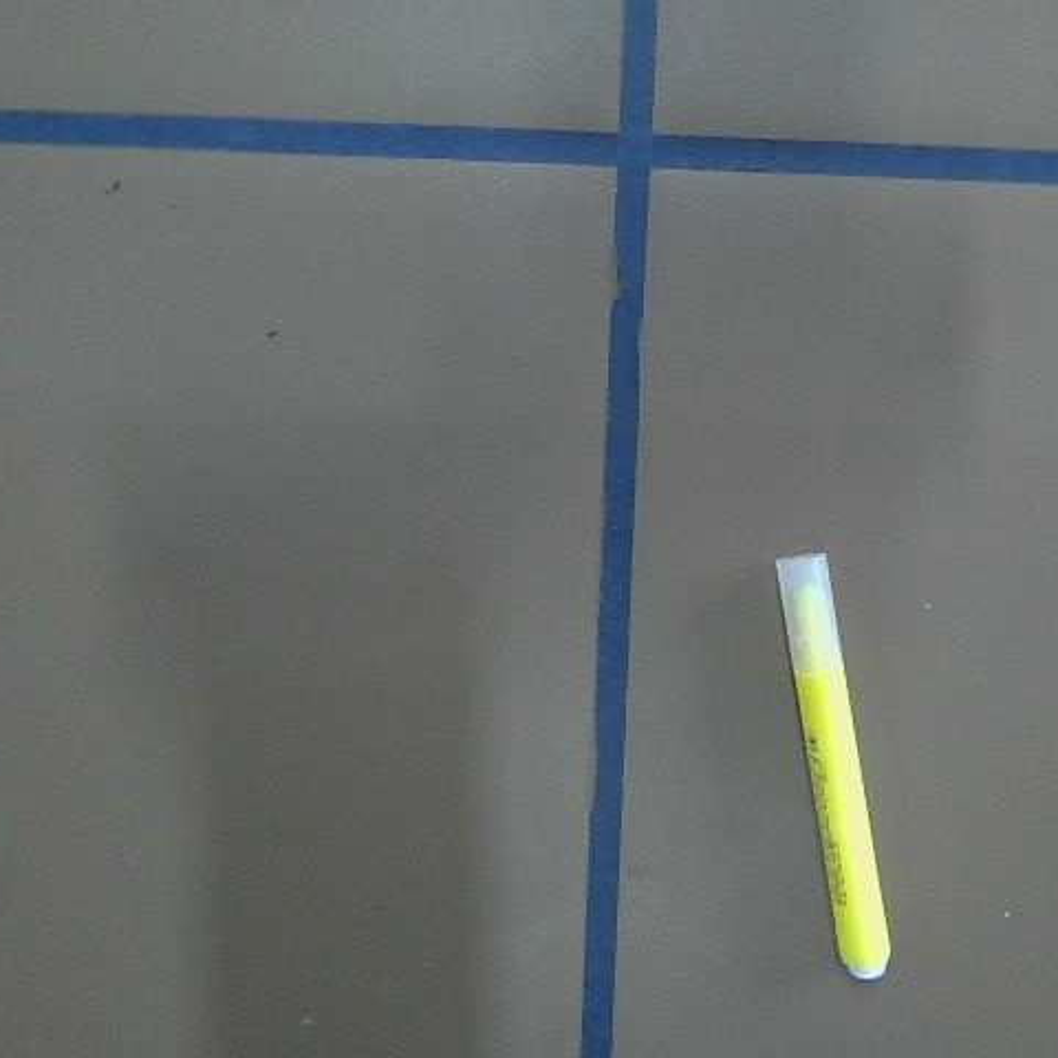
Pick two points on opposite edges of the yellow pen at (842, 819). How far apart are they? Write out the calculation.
True size ~ 13.5 cm
Opposite edges: (800, 557), (869, 979)
Size in pixels = sqrt((869 - 800)**2 + (979 - 557)**2) = 428 px
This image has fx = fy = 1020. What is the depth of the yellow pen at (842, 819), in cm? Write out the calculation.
Distance = focal length * true size / size in pixels = 1020 * 13.5 / 428 = 32.2 cm
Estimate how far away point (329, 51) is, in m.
0.312
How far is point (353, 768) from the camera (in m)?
0.324
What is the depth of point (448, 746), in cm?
32.4
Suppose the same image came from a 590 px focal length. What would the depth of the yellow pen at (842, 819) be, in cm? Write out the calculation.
Distance = focal length * true size / size in pixels = 590 * 13.5 / 428 = 18.6 cm
